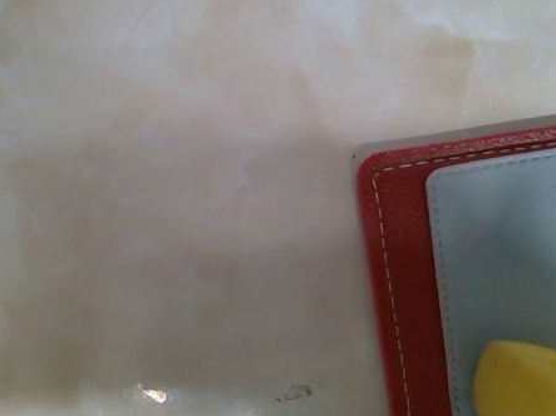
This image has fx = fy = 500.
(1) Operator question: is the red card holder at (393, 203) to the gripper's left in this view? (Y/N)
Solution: N
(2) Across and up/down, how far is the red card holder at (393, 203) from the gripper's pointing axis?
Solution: 3.0 cm to the right; 2.7 cm up
